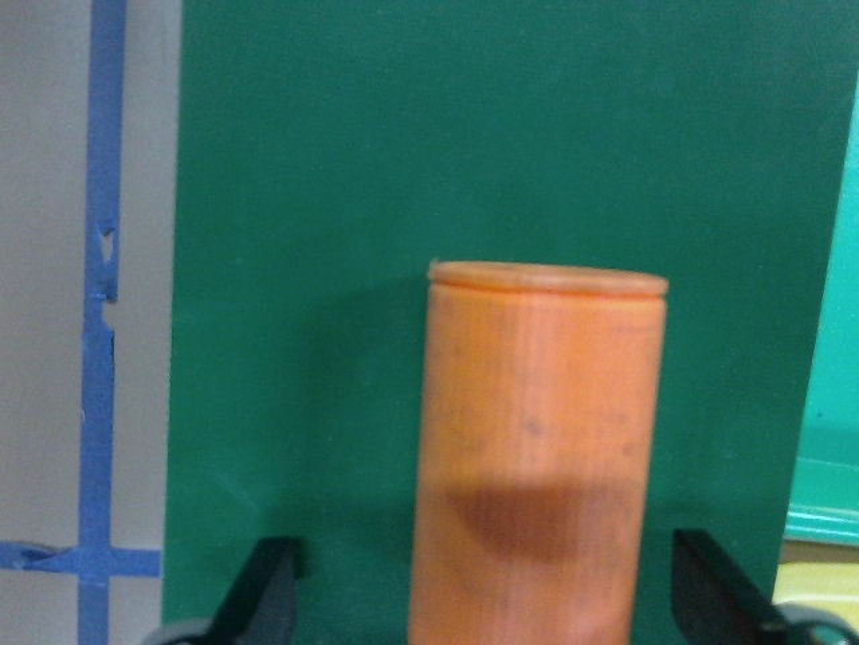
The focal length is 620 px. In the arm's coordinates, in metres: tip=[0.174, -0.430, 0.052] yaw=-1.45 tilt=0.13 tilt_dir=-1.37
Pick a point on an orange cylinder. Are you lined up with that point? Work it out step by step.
Orange cylinder: pixel (541, 363)
Where the gripper would land: (478, 547)
Offset right in the image ~ 0.006 m
Offset up in the image ~ 0.053 m
Image right, in the arm's axes = (cos(yaw), sin(yaw)) = (cos(-1.45), sin(-1.45)) = (0.121, -0.993)
Image up, in the arm's axes = (-sin(yaw), cos(yaw)) = (0.993, 0.121)
Move = offset right * image right + offset up * image up = 0.006 * (0.121, -0.993) + 0.053 * (0.993, 0.121) = (0.053, 0.000) m
New position = tip + move = (0.174, -0.430) + (0.053, 0.000) = (0.227, -0.430) m
Length of the move = sqrt(0.053**2 + 0.000**2) = 0.053 m
Lined up (within 0.02 m)? 0.053 >= 0.02, so no
